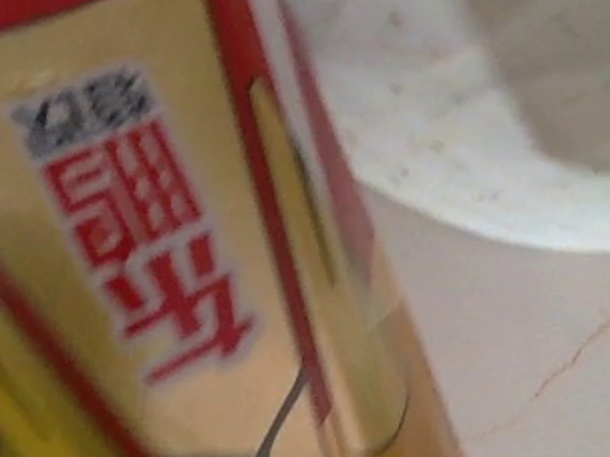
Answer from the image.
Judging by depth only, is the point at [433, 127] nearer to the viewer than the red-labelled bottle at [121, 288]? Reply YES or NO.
NO

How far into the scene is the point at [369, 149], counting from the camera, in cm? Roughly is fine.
13 centimeters

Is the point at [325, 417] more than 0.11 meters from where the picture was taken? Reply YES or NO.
NO

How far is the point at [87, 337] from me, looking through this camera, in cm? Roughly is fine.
7 centimeters

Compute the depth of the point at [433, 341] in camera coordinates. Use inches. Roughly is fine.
6 inches

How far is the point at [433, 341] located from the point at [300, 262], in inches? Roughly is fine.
3 inches

